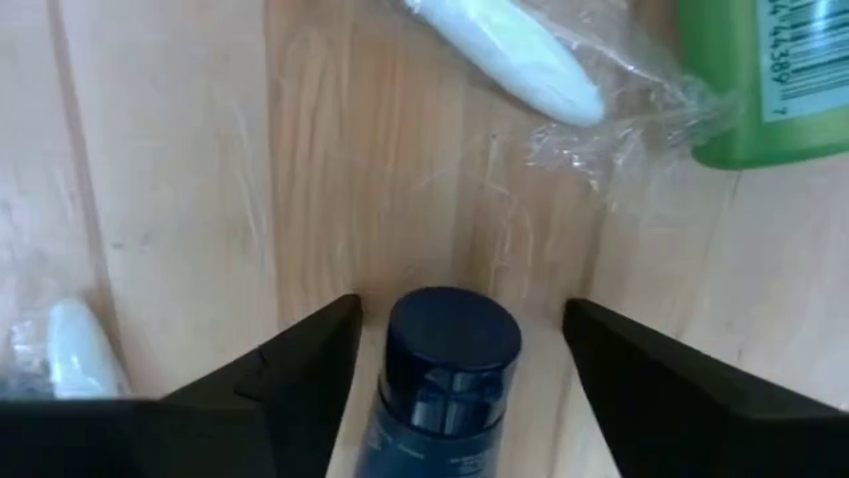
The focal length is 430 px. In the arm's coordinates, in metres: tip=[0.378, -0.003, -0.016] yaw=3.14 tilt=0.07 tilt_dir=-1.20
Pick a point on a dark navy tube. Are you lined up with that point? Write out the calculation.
Dark navy tube: at (445, 365)
Where the gripper would land: (468, 314)
Error right in the picture: about -0.006 m
Error up in the picture: about 0.006 m, after correcting for the viewing angle (in raw pixels, the point is below the landing spot)
Picture right, in the arm's axes = (cos(yaw), sin(yaw)) = (cos(3.14), sin(3.14)) = (-1.000, 0.002)
Picture up, in the arm's axes = (-sin(yaw), cos(yaw)) = (-0.002, -1.000)
Move = error right * picture right + error up * picture up = -0.006 * (-1.000, 0.002) + 0.006 * (-0.002, -1.000) = (0.006, -0.006) m
New position = tip + move = (0.378, -0.003) + (0.006, -0.006) = (0.384, -0.009) m
Distance to move = sqrt(0.006^2 + (-0.006)^2) = 0.008 m
Lined up (within 0.02 m)? 0.008 < 0.02, so yes
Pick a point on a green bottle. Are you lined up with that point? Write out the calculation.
Green bottle: at (768, 80)
Where the gripper would land: (468, 314)
Error right in the picture: about 0.043 m
Error up in the picture: about 0.054 m
Picture right, in the arm's axes = (cos(yaw), sin(yaw)) = (cos(3.14), sin(3.14)) = (-1.000, 0.002)
Picture up, in the arm's axes = (-sin(yaw), cos(yaw)) = (-0.002, -1.000)
Move = error right * picture right + error up * picture up = 0.043 * (-1.000, 0.002) + 0.054 * (-0.002, -1.000) = (-0.043, -0.054) m
New position = tip + move = (0.378, -0.003) + (-0.043, -0.054) = (0.335, -0.057) m
Distance to move = sqrt((-0.043)^2 + (-0.054)^2) = 0.069 m
Lined up (within 0.02 m)? 0.069 >= 0.02, so no
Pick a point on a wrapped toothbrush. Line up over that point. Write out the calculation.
Wrapped toothbrush: at (511, 53)
Where the gripper would land: (468, 314)
Error right in the picture: about 0.006 m
Error up in the picture: about 0.059 m
Picture right, in the arm's axes = (cos(yaw), sin(yaw)) = (cos(3.14), sin(3.14)) = (-1.000, 0.002)
Picture up, in the arm's axes = (-sin(yaw), cos(yaw)) = (-0.002, -1.000)
Move = error right * picture right + error up * picture up = 0.006 * (-1.000, 0.002) + 0.059 * (-0.002, -1.000) = (-0.006, -0.059) m
New position = tip + move = (0.378, -0.003) + (-0.006, -0.059) = (0.372, -0.062) m
Distance to move = sqrt((-0.006)^2 + (-0.059)^2) = 0.059 m
Lined up to begin with (within 0.02 m)? 0.059 >= 0.02, so no
